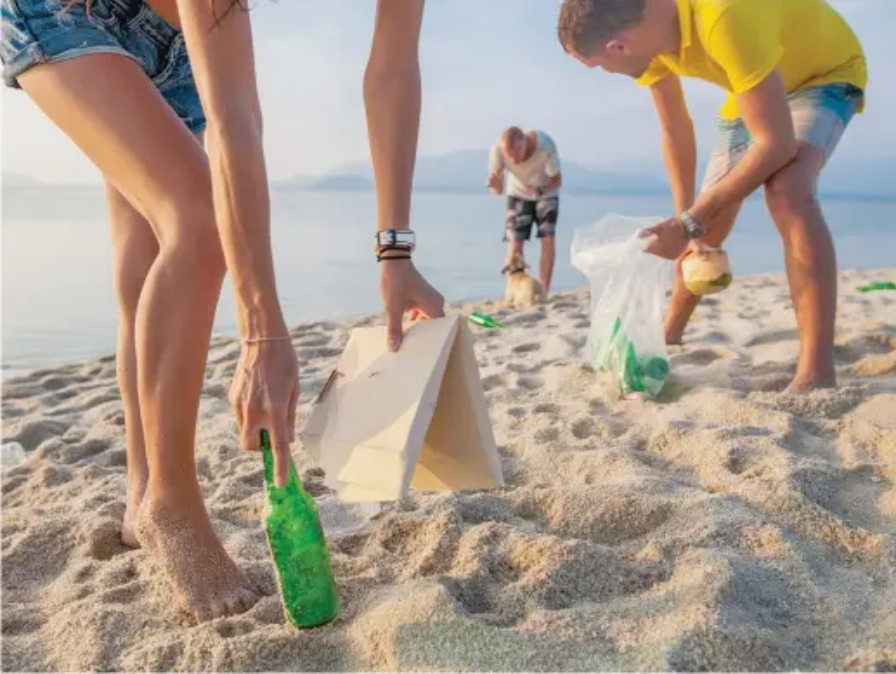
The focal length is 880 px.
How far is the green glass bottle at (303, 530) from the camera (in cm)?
144.3
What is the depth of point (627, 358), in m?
2.803
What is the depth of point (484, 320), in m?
4.508
